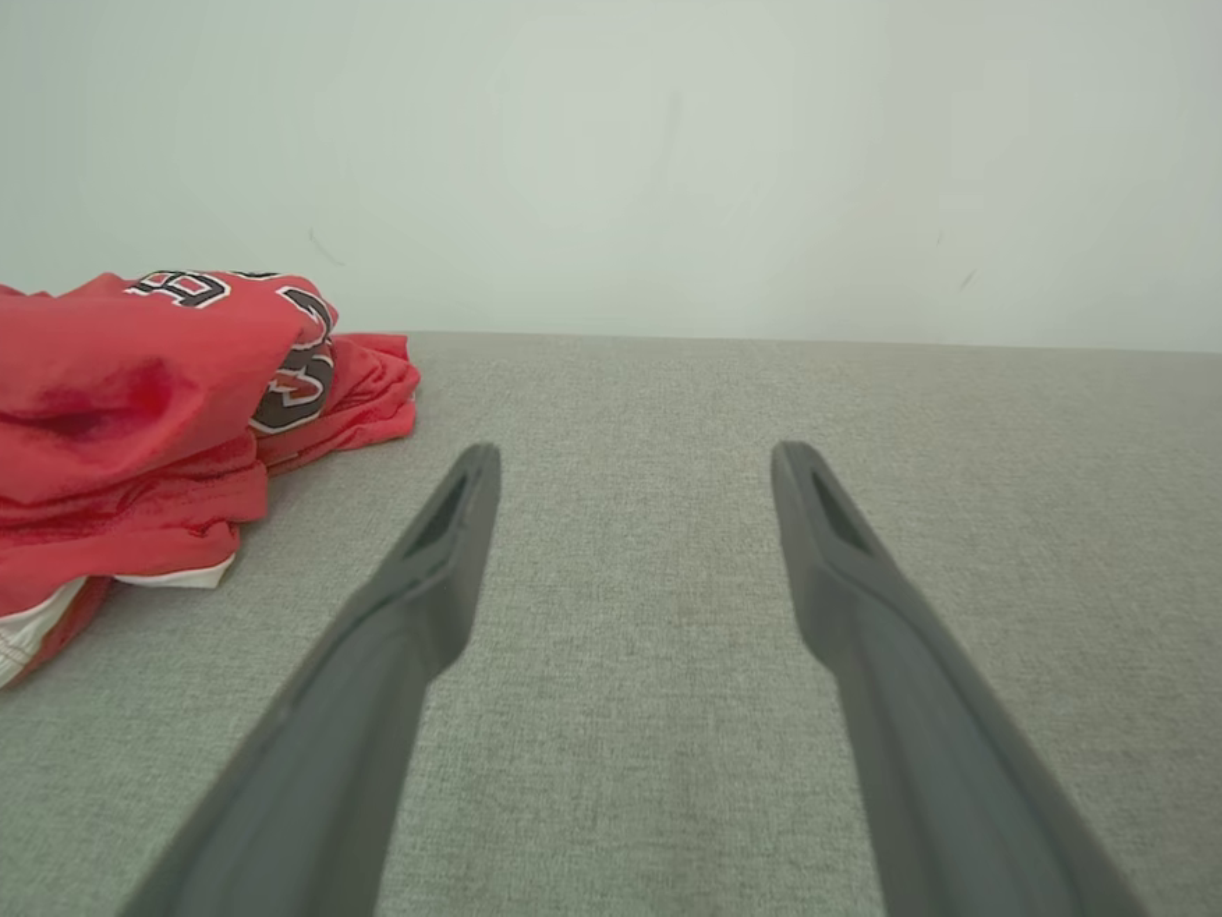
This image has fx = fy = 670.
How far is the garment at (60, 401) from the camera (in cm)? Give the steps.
True size ≈ 12.0 cm
Endpoints: (5, 286), (150, 586)
Size in pixels = √((150 − 5)² + (586 − 286)²) = 333 px
Depth = focal length × true size ÷ size in pixels = 670 × 12.0 ÷ 333 = 24.1 cm
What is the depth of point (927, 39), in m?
0.509
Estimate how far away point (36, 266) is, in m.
0.637
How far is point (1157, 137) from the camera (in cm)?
53.2
